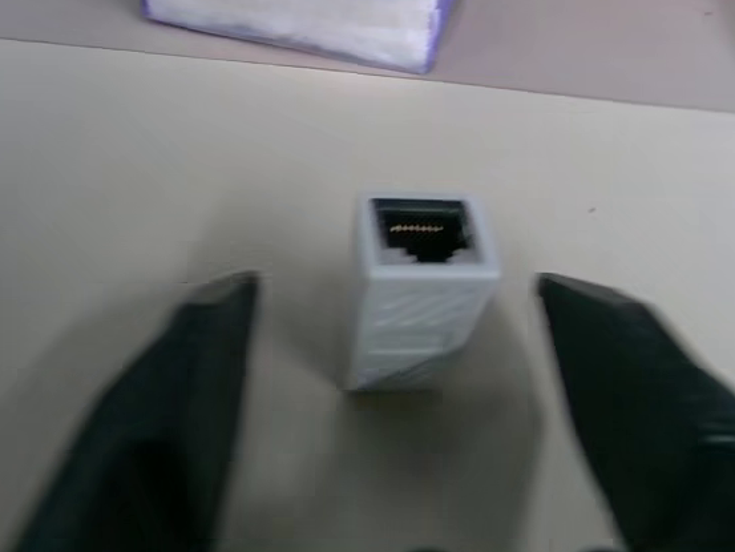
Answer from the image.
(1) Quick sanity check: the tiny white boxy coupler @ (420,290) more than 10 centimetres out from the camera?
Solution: no
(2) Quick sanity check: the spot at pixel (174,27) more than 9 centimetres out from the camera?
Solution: yes
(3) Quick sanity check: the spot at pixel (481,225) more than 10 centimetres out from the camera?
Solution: no
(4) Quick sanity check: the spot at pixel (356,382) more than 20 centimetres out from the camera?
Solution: no
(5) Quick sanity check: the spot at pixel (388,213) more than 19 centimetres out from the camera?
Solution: no
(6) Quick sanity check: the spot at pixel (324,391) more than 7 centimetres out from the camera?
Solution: yes
